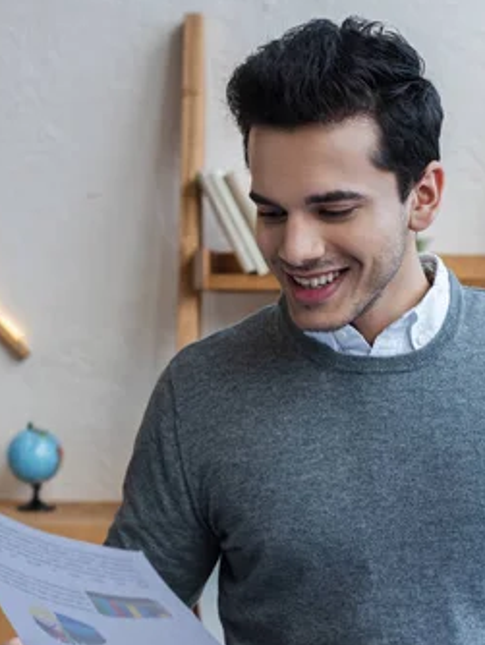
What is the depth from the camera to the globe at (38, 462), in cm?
266.6
